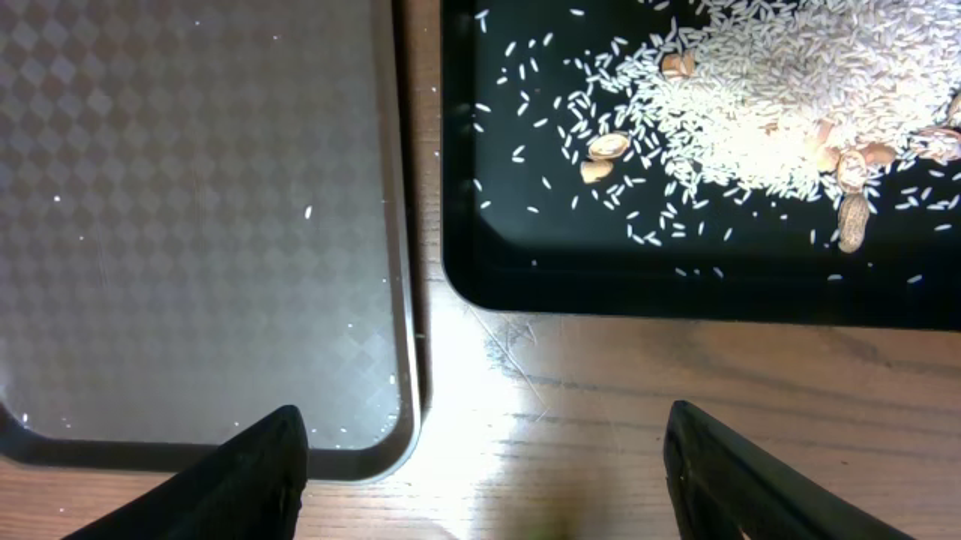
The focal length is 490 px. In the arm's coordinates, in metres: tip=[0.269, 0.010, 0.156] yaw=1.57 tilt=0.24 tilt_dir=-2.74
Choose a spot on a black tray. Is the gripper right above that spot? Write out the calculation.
Black tray: at (548, 261)
Going straight down, the gripper lands at: (508, 268)
Gap right in the image: about 0.021 m
Gap up in the image: about 0.003 m
Image right, in the arm's axes = (cos(yaw), sin(yaw)) = (cos(1.57), sin(1.57)) = (0.001, 1.000)
Image up, in the arm's axes = (-sin(yaw), cos(yaw)) = (-1.000, 0.001)
Move = gap right * image right + gap up * image up = 0.021 * (0.001, 1.000) + 0.003 * (-1.000, 0.001) = (-0.003, 0.021) m
Goal = tip + move = (0.269, 0.010) + (-0.003, 0.021) = (0.266, 0.031) m
Distance to move = sqrt((-0.003)^2 + 0.021^2) = 0.021 m
Lined up (within 0.02 m)? 0.021 >= 0.02, so no
